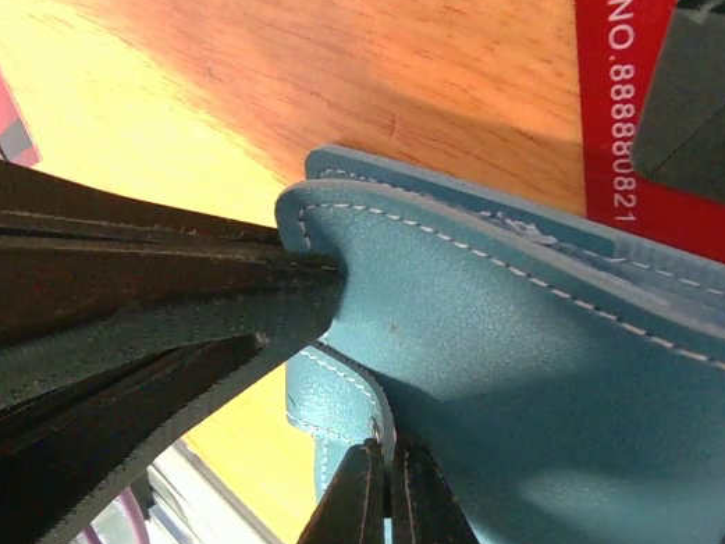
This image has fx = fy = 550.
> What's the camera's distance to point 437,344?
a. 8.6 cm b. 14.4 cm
a.
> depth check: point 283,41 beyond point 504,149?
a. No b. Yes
b.
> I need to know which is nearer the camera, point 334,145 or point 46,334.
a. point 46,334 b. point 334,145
a.
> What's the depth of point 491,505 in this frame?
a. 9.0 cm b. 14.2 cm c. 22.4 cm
a.
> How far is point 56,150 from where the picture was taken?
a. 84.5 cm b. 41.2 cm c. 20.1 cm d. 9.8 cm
c.
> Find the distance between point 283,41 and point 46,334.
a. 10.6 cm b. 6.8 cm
b.
